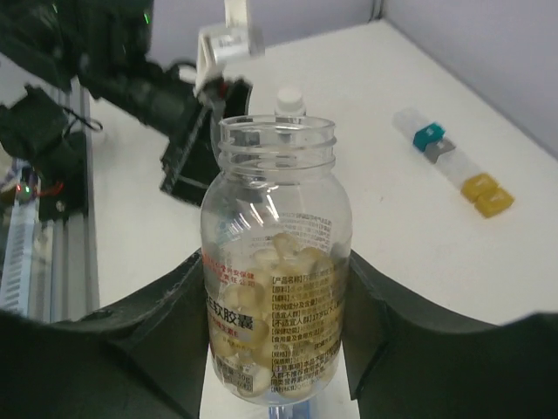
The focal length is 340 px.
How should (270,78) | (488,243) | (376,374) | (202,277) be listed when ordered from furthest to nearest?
(270,78)
(488,243)
(202,277)
(376,374)

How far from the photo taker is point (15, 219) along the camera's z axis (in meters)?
0.519

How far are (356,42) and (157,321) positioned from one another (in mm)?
841

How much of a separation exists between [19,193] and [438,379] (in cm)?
67.4

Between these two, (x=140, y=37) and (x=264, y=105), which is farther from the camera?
(x=264, y=105)

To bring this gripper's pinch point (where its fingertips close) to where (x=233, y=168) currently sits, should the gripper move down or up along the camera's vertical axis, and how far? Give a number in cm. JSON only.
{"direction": "up", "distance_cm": 3.0}

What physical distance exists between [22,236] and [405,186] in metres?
0.579

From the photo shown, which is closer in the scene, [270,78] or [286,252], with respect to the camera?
[286,252]

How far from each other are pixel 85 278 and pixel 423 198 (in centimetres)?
48.6

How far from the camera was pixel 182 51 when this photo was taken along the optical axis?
78.4 cm

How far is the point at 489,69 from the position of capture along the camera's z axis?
2.032 ft

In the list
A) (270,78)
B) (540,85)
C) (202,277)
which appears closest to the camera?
(202,277)

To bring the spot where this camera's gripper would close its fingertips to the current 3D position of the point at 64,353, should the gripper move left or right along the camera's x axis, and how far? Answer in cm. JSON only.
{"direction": "left", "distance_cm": 2.9}

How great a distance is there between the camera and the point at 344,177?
1.735ft

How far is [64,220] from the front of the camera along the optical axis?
0.513 m

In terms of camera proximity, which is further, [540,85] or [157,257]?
[540,85]

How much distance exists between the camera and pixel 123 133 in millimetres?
620

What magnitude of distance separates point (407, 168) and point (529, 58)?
273mm

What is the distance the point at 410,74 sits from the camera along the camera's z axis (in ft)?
2.265

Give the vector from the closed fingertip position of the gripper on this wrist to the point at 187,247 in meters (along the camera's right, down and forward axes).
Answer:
(-0.127, 0.031, 0.318)

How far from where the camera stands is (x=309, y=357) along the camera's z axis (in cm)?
10.6

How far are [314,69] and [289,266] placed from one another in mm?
702

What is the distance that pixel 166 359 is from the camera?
7.9 centimetres

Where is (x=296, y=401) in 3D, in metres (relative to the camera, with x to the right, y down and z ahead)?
(0.005, 0.062, 0.111)

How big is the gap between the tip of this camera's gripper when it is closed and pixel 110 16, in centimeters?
23.8

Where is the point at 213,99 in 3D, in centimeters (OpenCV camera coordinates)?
(-5.9, -9.8, 29.6)

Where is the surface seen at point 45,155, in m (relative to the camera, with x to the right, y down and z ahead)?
(-0.350, -0.084, 0.501)
